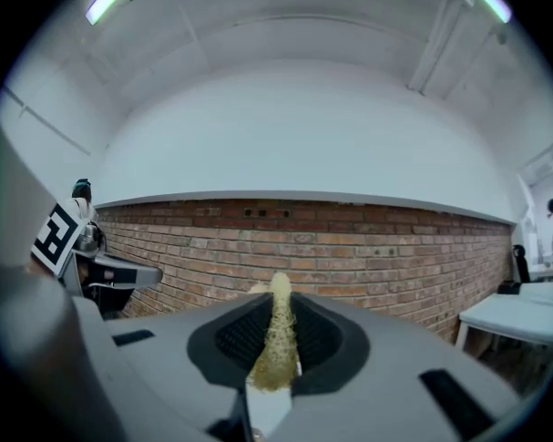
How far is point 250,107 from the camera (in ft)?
2.362

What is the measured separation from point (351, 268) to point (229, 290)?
1.881 feet

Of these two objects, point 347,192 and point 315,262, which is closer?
point 347,192

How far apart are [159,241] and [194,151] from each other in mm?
578

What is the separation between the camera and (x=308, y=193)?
0.552 meters

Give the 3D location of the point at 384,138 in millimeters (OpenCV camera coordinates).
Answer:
(581, -459, 566)

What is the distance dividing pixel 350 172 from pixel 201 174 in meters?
0.688

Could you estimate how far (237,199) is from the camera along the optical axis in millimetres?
711

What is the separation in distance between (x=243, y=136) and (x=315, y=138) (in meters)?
0.367

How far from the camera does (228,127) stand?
68.7 centimetres

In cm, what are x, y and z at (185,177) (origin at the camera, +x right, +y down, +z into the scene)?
(-47.2, -22.7, 62.8)

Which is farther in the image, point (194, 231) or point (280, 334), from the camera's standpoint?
point (194, 231)

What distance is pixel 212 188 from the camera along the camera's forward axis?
585 mm

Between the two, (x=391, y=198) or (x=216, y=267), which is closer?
(x=391, y=198)

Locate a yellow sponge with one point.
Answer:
(277,339)

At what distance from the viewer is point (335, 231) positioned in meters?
0.608

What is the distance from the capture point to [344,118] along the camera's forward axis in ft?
2.039

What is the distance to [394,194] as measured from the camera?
48.3cm
